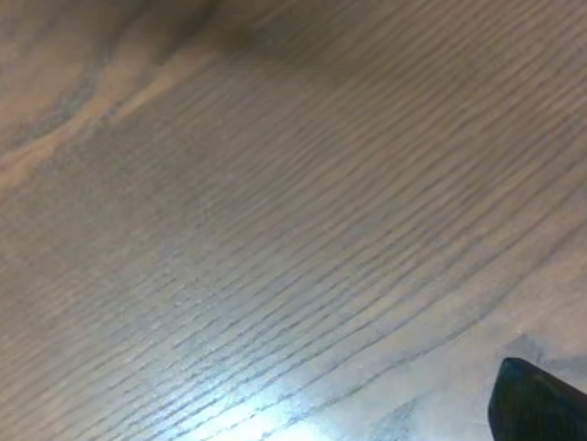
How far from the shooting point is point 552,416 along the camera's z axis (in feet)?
0.268

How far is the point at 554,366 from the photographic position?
258 millimetres

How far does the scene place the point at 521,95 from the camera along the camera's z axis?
0.810 feet

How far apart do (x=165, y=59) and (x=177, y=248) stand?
87mm

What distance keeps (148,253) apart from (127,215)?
0.020 meters

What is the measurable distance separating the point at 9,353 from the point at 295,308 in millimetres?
139

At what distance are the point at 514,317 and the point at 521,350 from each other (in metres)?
0.015

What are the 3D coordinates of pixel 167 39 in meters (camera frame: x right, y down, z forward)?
(-0.057, -0.082, 0.237)

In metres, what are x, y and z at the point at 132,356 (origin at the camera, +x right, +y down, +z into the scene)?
(-0.076, 0.064, 0.248)

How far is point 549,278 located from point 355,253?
0.086m

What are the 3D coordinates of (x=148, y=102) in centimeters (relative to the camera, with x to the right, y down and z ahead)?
(-6.6, -5.4, 23.9)

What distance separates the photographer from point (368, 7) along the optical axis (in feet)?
0.789

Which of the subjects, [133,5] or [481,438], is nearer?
[133,5]

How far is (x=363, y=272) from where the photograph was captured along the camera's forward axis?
250 mm

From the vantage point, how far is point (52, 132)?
238 mm

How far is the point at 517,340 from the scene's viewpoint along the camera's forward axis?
25.6cm

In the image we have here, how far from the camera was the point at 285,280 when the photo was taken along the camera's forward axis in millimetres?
249

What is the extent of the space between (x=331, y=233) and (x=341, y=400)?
7.7 cm

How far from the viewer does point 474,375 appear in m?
0.256
